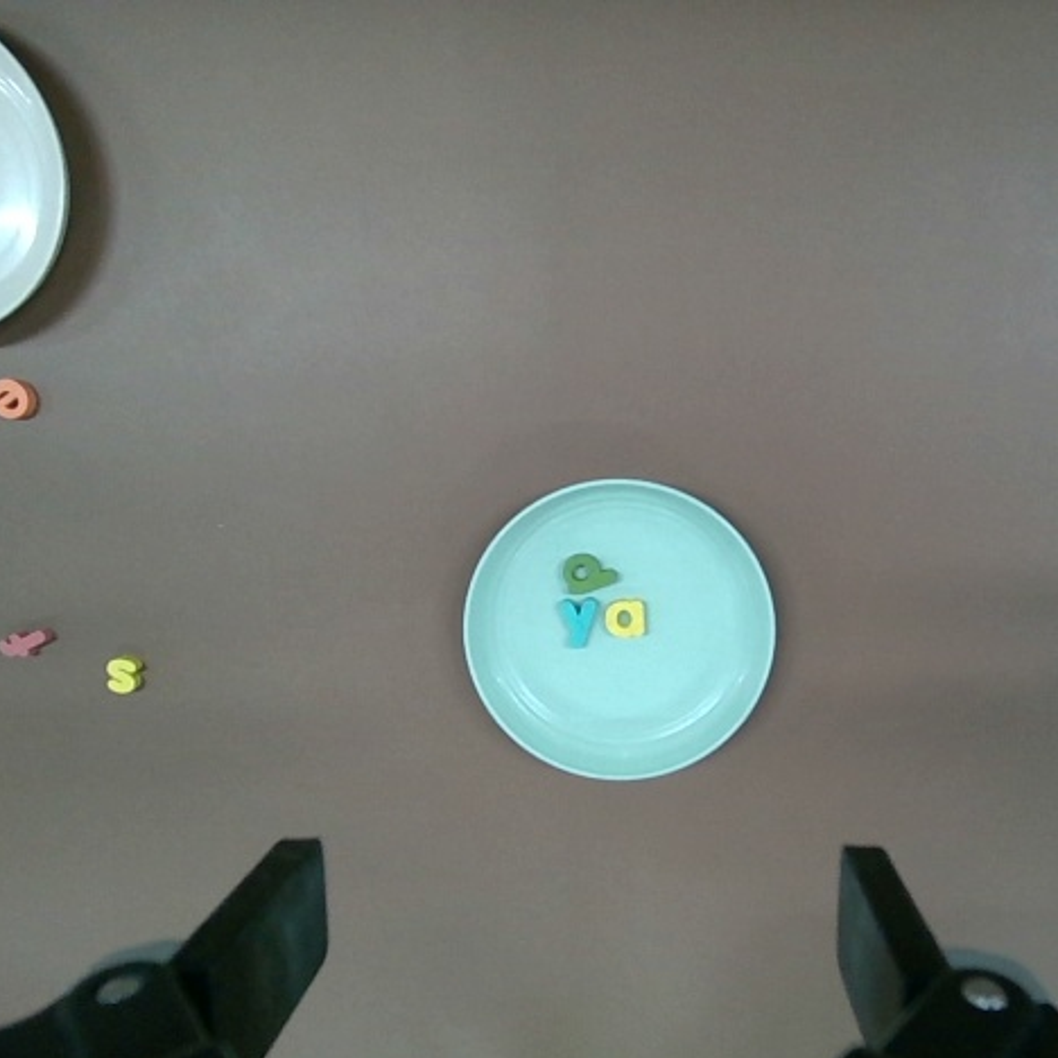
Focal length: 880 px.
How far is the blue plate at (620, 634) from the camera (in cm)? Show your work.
True size ~ 19.8 cm
Edge pixels: (464, 629), (774, 629)
Apparent size = 774 - 464 = 310 px
Distance = focal length * true size / apparent size = 880 * 19.8 / 310 = 56.2 cm
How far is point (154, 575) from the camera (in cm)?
58.7
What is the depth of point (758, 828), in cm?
60.5
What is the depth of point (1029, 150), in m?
0.524
